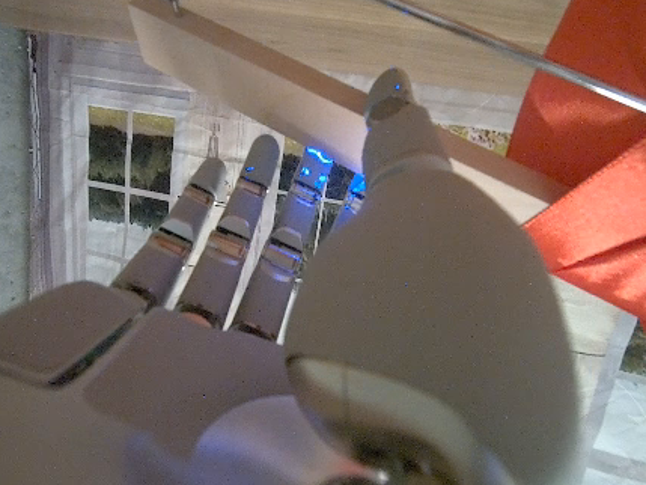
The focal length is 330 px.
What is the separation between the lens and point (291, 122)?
15.1 cm

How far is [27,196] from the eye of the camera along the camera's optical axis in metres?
0.627

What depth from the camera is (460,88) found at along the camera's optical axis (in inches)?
19.66

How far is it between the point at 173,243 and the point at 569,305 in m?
0.584

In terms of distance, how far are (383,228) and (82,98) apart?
2.273ft

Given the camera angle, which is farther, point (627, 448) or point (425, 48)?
point (627, 448)

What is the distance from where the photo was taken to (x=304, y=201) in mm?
154

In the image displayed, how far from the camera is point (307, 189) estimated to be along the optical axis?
0.515ft

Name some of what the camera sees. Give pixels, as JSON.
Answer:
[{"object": "wooden hanger", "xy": [294, 89]}]

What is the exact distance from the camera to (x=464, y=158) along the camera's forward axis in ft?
0.471

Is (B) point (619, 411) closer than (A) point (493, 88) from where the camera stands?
No

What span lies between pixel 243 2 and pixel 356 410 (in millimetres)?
391

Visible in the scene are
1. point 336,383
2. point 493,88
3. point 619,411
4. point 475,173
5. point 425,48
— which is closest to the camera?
point 336,383

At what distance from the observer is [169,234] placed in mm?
114

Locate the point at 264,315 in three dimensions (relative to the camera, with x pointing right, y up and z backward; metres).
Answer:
(-0.021, -0.024, -0.116)

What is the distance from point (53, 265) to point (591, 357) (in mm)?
929

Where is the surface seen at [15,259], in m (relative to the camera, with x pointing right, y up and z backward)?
(-0.638, -0.033, -0.623)

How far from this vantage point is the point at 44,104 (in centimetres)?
55.1
